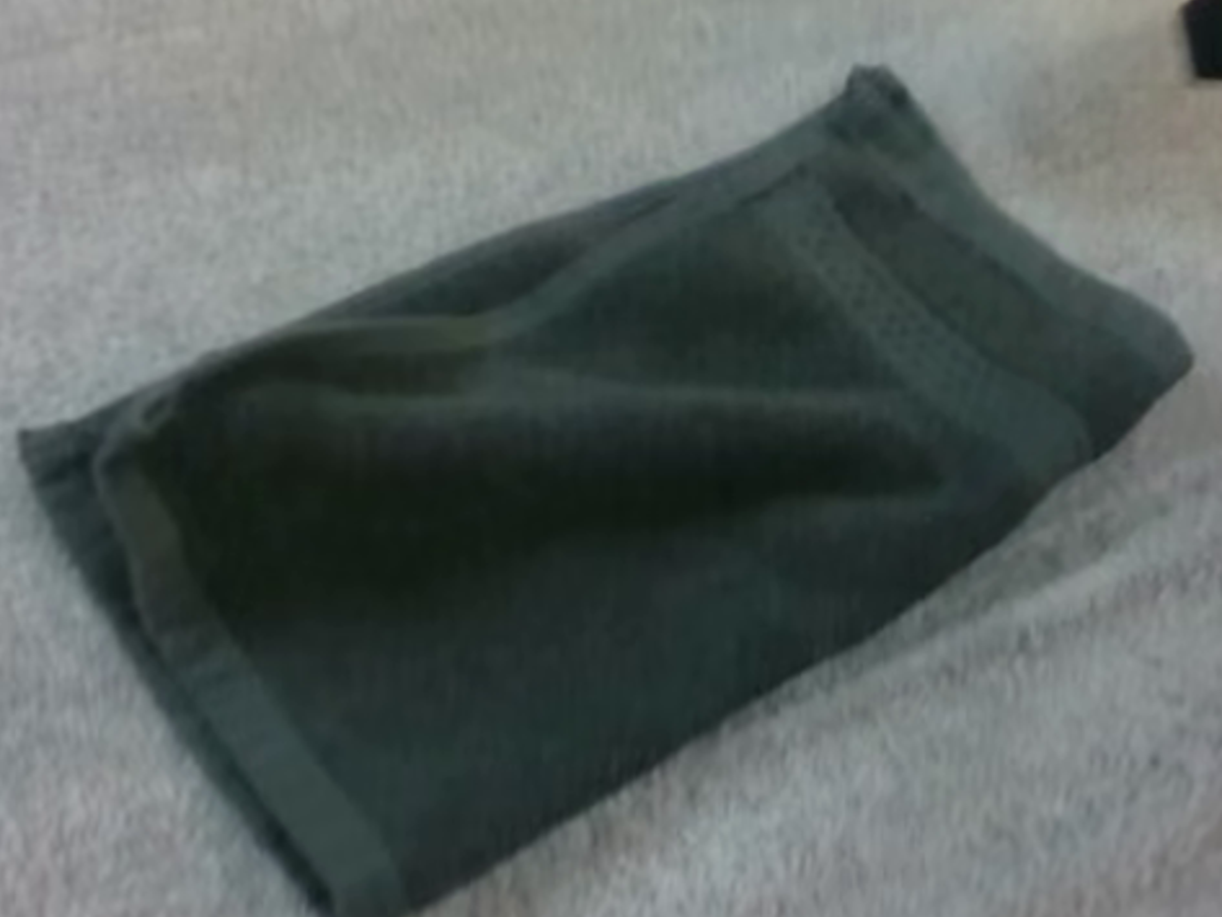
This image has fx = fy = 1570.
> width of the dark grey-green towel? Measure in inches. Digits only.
5.0
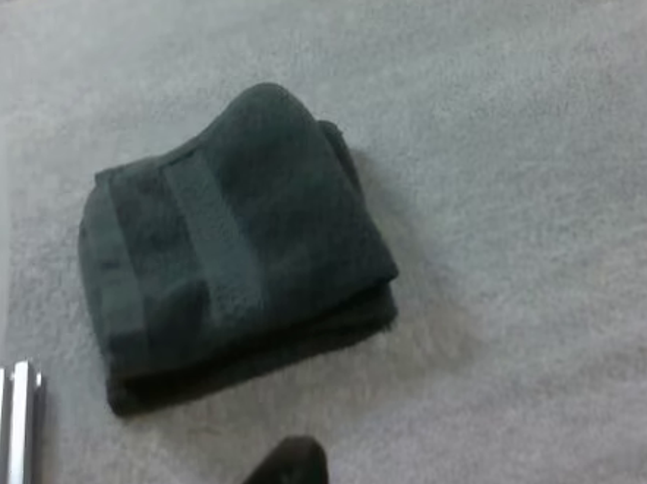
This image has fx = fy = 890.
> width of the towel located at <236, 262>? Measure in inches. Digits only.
5.4
